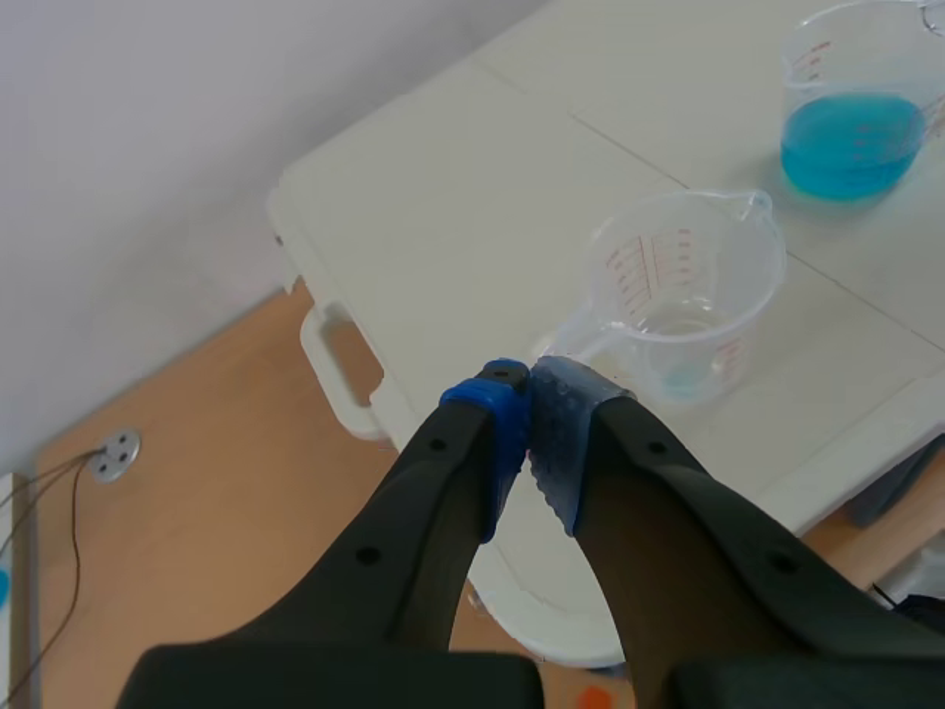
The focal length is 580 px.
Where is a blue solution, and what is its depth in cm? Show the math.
Position in the image: (848, 144)
Opposite edges: (853, 95), (853, 198)
Apparent size = 198 - 95 = 103 px
Actual size ≈ 6.2 cm
Depth = focal length · actual size / apparent size = 580 · 6.2 / 103 = 34.9 cm
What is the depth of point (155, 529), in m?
0.659
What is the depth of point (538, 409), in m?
0.120
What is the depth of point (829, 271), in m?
0.346
